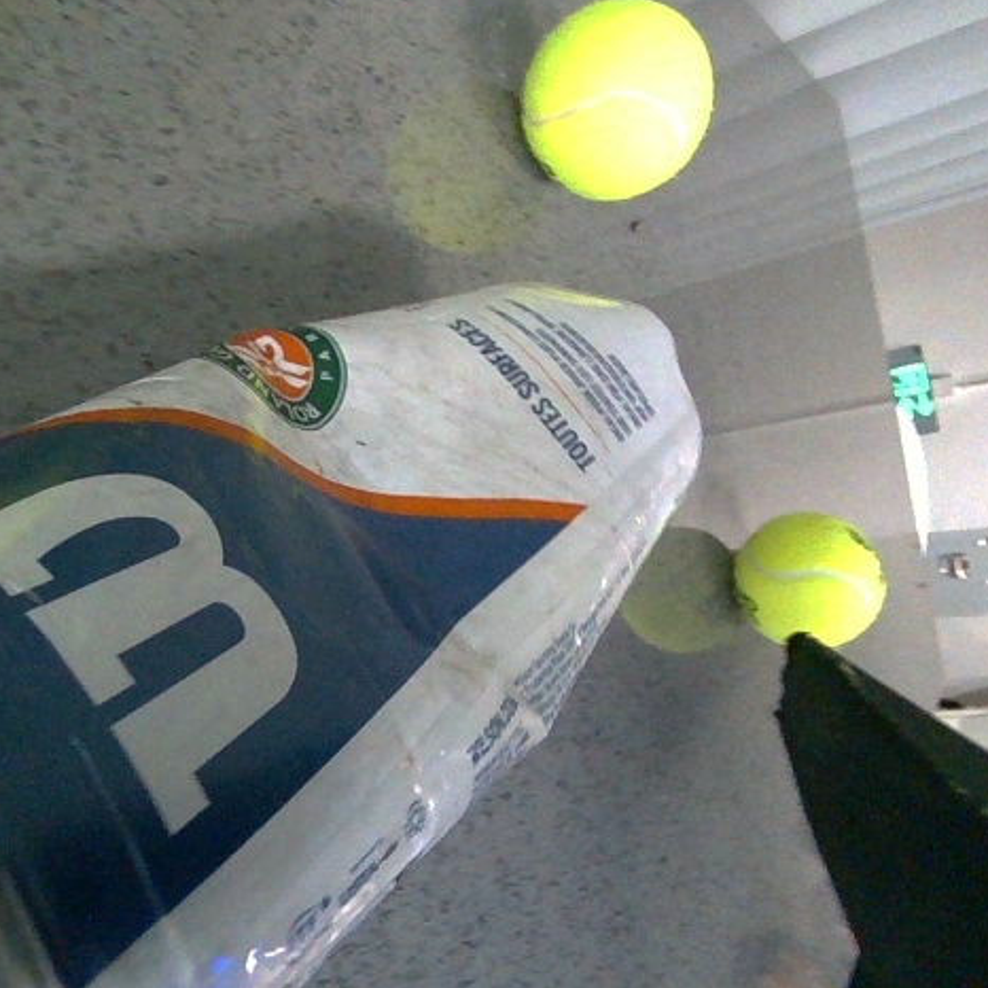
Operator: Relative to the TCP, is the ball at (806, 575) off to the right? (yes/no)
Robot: yes
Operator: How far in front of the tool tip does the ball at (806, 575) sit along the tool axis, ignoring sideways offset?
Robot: 23.8 cm
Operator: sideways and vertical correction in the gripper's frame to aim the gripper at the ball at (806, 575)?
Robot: right 18.3 cm / down 15.6 cm
